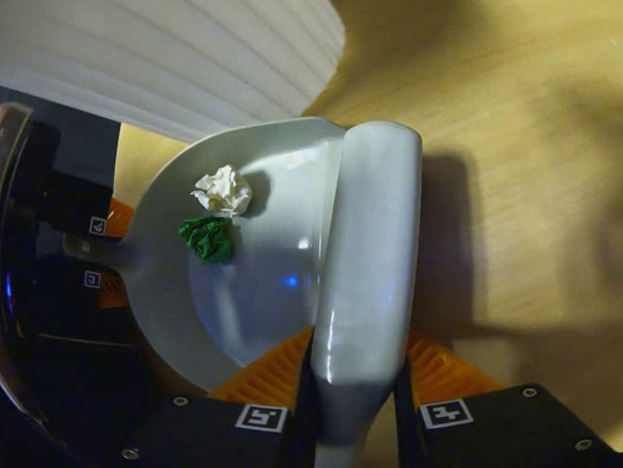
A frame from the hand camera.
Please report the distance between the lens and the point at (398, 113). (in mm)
170 mm

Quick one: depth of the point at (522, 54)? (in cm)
12.5 cm

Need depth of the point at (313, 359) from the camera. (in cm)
10.7 cm

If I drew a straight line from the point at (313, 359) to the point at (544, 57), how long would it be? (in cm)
22.7 cm

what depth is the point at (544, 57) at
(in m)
0.116 m

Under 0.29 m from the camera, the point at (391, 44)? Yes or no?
yes

